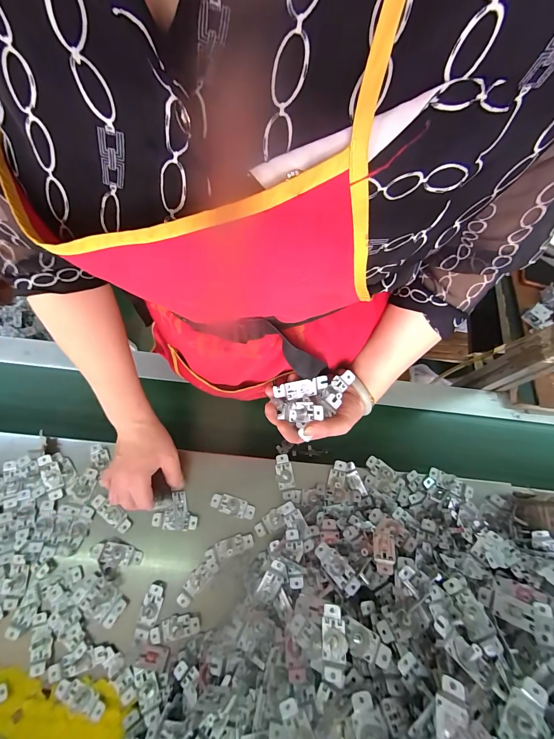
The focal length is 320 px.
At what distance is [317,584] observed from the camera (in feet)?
1.303

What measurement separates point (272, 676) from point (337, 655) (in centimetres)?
7.7

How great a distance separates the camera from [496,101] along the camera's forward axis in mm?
124

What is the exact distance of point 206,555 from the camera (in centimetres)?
43.7

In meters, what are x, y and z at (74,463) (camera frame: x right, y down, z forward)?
(-0.308, 0.142, 0.480)

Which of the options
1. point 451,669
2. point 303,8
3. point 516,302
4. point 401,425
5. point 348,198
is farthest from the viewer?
point 401,425

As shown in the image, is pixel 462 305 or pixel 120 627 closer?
pixel 462 305

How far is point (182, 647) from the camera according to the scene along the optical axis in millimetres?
411

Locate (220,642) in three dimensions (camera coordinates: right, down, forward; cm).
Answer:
(-6.9, 33.7, 39.0)

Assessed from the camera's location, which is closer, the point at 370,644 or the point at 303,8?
the point at 303,8

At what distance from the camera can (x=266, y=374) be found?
15.09 inches

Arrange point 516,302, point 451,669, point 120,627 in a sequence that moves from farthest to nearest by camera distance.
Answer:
1. point 516,302
2. point 120,627
3. point 451,669

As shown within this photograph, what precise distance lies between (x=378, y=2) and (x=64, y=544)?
596 mm

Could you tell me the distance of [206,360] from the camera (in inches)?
14.09

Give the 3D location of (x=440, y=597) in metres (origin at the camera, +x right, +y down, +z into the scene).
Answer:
(0.175, 0.245, 0.340)

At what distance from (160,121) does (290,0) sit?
6.3 cm

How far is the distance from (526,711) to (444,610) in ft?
0.275

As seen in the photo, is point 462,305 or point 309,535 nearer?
point 462,305

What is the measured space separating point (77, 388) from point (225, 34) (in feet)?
2.511

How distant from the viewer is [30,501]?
456mm

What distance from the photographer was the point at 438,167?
143 millimetres

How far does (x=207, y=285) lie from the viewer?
21.4 centimetres
